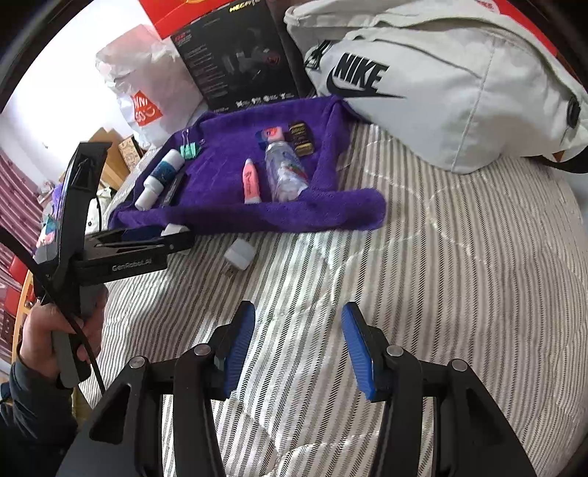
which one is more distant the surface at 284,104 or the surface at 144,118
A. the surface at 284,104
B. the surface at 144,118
B
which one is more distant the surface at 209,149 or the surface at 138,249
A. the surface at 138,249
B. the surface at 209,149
B
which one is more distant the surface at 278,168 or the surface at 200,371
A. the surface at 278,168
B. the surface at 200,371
A
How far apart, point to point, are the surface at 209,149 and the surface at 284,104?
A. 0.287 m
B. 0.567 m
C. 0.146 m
C
